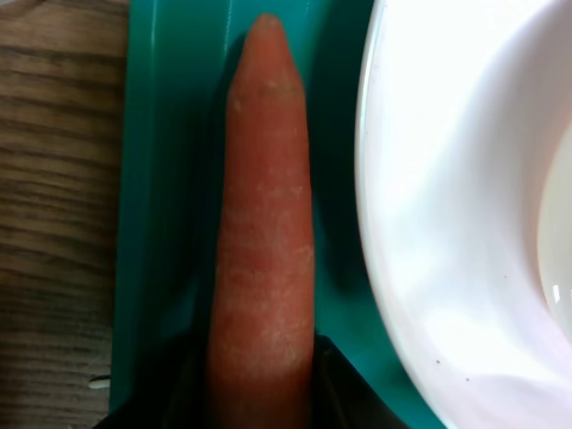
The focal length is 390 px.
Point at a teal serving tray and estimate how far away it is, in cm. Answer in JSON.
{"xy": [187, 33], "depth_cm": 7.3}
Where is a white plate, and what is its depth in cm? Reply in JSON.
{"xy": [486, 67], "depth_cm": 8.2}
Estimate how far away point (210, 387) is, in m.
0.075
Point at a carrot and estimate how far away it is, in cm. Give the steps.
Location: (261, 319)
Endpoints: (220, 220), (311, 225)
Size in pixels = sqrt((311 - 220)**2 + (225 - 220)**2) = 91 px
Physical size ~ 1.7 cm
Distance = focal length * physical size / size in pixels = 390 * 1.7 / 91 = 7.3 cm
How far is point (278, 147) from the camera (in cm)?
7.1
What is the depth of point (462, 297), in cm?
9.2
